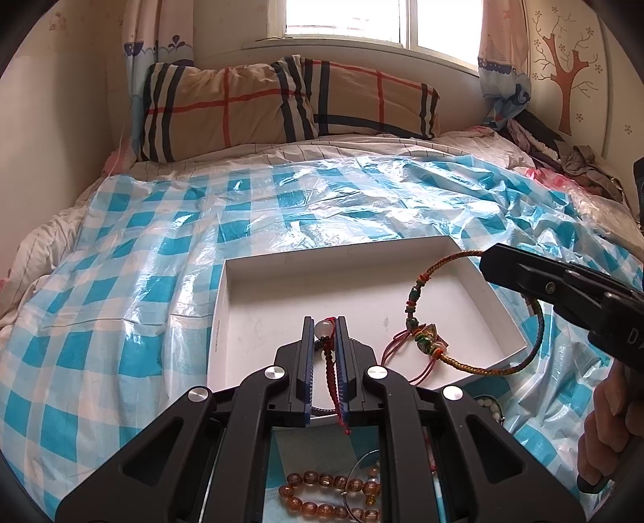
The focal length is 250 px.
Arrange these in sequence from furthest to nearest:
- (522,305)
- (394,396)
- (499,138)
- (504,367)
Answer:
(499,138) > (522,305) > (504,367) > (394,396)

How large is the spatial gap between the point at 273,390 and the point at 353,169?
2.009ft

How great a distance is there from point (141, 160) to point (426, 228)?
91.7cm

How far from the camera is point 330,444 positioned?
0.16m

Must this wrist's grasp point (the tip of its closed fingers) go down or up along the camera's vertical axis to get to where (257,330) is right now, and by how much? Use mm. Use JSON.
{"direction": "down", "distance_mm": 35}

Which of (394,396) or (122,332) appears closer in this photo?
(394,396)

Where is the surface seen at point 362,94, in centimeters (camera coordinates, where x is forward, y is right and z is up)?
(76.1, 15.7, 62.3)

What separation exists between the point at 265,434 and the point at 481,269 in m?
0.12

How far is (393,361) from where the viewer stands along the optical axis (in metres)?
0.21

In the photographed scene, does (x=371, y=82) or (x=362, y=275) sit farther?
(x=371, y=82)

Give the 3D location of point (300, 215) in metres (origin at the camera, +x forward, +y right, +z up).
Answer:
(0.430, -0.034, 0.081)

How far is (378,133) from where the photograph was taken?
82.1cm

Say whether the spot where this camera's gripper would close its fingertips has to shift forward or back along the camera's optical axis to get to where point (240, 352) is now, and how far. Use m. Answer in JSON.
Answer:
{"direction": "forward", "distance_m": 0.091}

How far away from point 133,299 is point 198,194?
35.6 cm

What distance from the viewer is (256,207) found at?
0.48 m

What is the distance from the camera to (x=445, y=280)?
289 mm

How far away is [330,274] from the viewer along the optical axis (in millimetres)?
299

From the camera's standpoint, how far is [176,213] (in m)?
0.46

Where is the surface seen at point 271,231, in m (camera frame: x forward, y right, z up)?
(0.384, -0.077, 0.049)

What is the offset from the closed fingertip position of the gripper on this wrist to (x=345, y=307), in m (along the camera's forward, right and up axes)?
(0.133, 0.027, -0.014)

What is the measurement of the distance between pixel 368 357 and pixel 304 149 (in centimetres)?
71.3

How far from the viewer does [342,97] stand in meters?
0.76

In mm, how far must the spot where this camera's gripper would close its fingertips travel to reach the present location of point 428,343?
132

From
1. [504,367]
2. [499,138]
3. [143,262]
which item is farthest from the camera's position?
[499,138]

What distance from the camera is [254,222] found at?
1.339 ft

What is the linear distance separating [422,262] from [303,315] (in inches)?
6.82

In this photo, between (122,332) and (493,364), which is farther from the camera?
(122,332)
